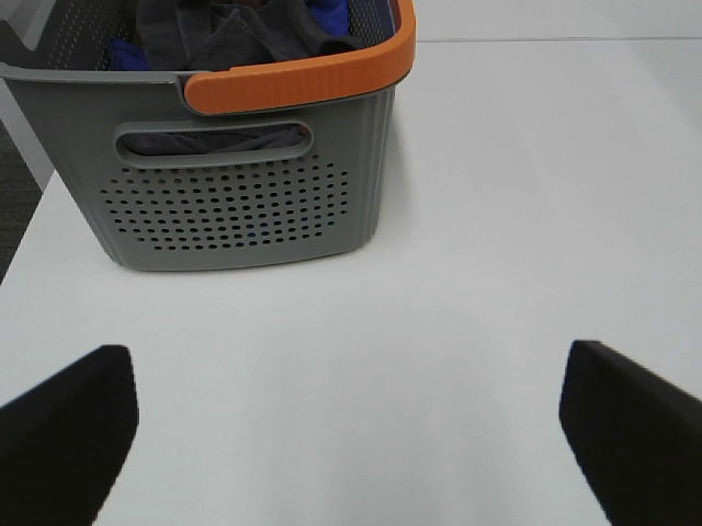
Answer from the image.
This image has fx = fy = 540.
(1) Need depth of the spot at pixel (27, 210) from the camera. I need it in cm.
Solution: 154
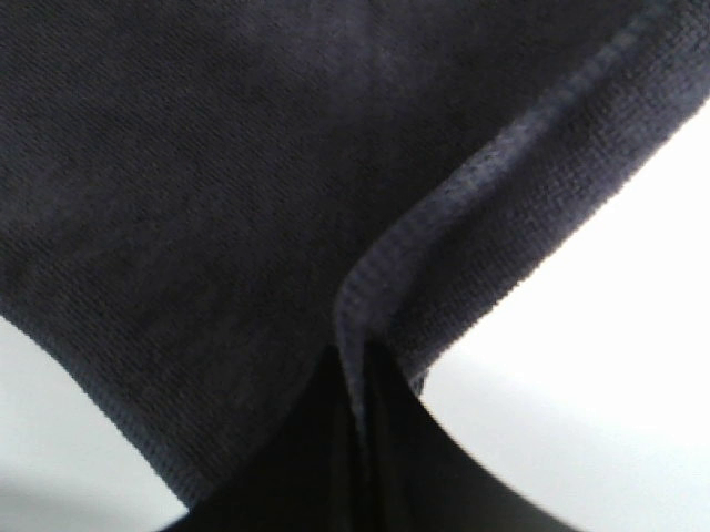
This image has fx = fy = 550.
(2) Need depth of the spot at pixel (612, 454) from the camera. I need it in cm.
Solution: 24
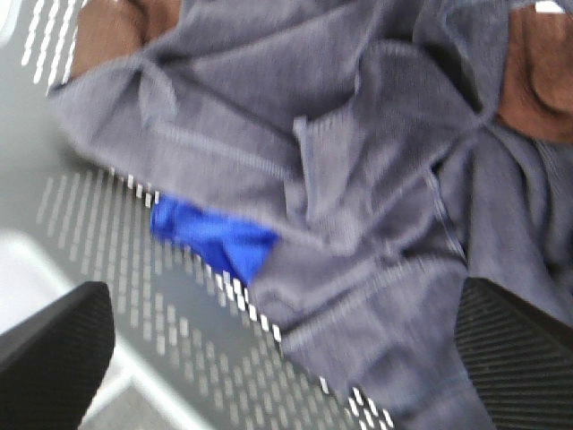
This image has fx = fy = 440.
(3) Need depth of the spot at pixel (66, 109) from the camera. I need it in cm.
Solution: 25
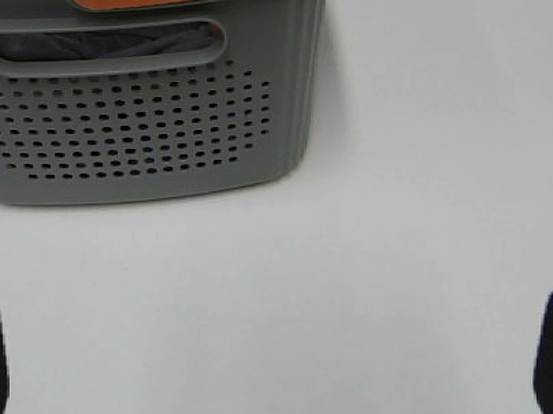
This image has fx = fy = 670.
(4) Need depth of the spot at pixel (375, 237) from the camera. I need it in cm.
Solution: 44
